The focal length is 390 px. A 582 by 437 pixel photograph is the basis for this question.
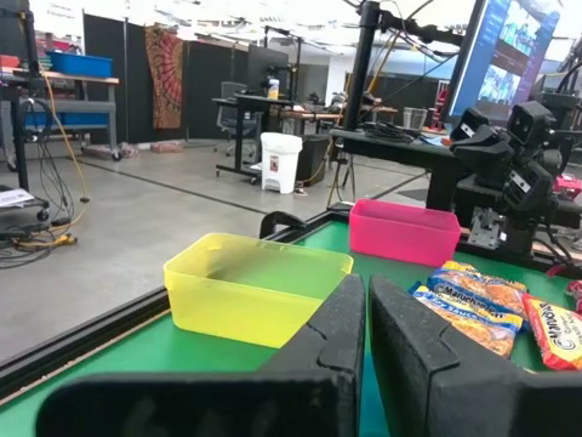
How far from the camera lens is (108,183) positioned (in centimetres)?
405.3

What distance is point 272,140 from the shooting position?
13.709ft

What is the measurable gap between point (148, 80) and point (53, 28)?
1.137 meters

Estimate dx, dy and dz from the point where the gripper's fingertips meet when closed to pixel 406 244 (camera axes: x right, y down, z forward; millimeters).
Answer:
(169, 23, 522)

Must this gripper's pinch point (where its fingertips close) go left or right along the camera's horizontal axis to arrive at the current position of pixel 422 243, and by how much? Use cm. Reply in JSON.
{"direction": "right", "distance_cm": 19.2}

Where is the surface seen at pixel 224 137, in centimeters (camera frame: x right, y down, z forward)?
(-103.8, -128.9, 642.9)

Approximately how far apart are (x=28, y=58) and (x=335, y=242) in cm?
281.8

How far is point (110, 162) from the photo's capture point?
4945mm

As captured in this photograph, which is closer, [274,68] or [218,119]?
[274,68]

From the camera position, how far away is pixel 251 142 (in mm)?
5252

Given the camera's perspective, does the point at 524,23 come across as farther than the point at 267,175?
No

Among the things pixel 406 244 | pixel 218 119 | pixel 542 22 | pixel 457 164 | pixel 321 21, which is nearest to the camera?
pixel 406 244

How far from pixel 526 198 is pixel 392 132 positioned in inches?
30.16

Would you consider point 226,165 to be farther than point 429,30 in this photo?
Yes

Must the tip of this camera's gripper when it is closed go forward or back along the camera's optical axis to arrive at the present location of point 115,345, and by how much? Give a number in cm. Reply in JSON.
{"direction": "forward", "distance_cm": 28.3}

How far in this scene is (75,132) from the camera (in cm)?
484.5

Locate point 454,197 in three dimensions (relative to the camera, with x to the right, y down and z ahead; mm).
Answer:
(471, -62, 1093)

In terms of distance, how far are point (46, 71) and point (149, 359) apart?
459.1cm

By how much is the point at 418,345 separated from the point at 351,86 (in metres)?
1.301

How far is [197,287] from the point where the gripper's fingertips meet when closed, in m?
0.308

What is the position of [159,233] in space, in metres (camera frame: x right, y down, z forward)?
(-0.950, 0.111, 2.969)

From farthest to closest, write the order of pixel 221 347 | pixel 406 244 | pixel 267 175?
pixel 267 175
pixel 406 244
pixel 221 347

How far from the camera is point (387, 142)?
115.5 centimetres

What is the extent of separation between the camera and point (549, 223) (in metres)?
0.638

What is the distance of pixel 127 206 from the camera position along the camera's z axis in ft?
11.323

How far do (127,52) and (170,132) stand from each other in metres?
1.188

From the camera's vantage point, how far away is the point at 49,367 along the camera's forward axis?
0.349m
